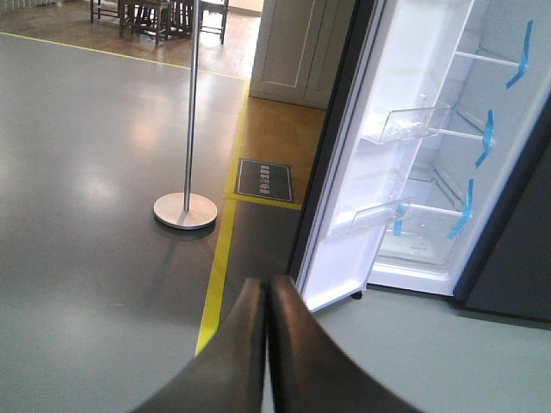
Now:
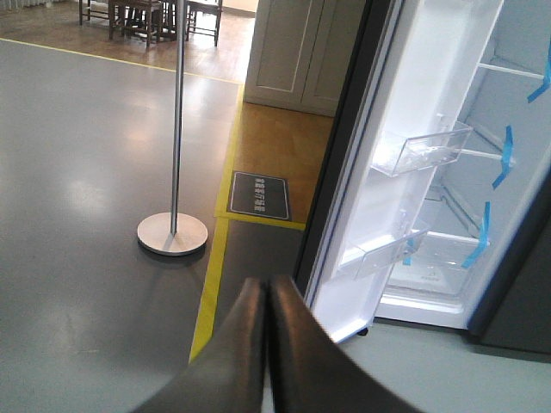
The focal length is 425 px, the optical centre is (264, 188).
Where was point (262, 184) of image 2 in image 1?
[267, 170]
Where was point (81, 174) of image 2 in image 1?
[99, 158]
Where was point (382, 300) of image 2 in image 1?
[374, 268]
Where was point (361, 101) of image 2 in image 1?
[352, 79]
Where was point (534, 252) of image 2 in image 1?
[510, 221]
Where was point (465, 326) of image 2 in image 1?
[451, 293]
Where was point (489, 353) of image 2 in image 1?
[472, 316]
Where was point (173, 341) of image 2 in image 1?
[188, 298]
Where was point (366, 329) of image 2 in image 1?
[360, 293]
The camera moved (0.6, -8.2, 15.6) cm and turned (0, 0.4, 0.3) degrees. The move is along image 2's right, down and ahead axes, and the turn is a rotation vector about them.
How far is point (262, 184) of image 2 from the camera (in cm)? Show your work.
Match in image 1: (267, 170)
Lens distortion: small
Corrected for the turn = (267, 170) rotated by (0, -0.4, -0.3) degrees = (264, 170)
Shift in y = 170 - 184 = -14 px
Pixels from centre = 170 - 188 = -18 px
Depth = (focal length × move down - pixels from centre × move ahead) / shift = (425 × (-8.2) - (-18) × 15.6) / (-14) = (-3485 - (-280.8)) / (-14) = -3204.2 / (-14) = 228.9 cm
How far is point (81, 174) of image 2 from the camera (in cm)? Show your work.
Match in image 1: (99, 158)
Lens distortion: small
Corrected for the turn = (99, 158) rotated by (0, -0.4, -0.3) degrees = (95, 159)
Shift in y = 159 - 174 = -15 px
Pixels from centre = 159 - 188 = -29 px
Depth = (focal length × move down - pixels from centre × move ahead) / shift = (425 × (-8.2) - (-29) × 15.6) / (-15) = (-3485 - (-452.4)) / (-15) = -3032.6 / (-15) = 202.2 cm
